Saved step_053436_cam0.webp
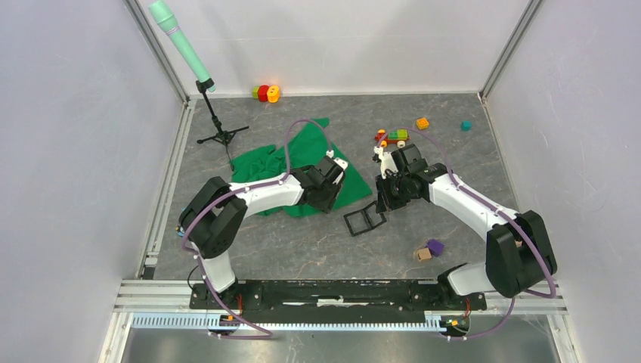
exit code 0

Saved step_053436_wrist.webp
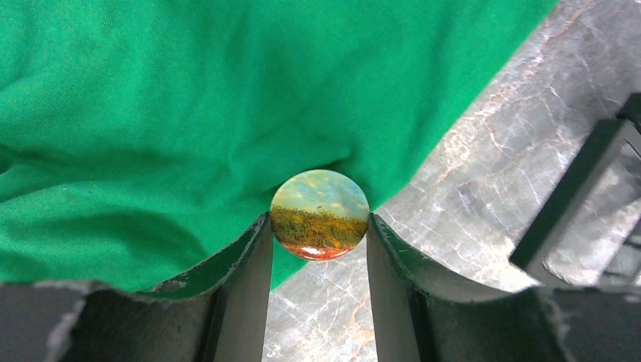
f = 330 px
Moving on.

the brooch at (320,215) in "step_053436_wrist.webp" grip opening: 4.2 cm
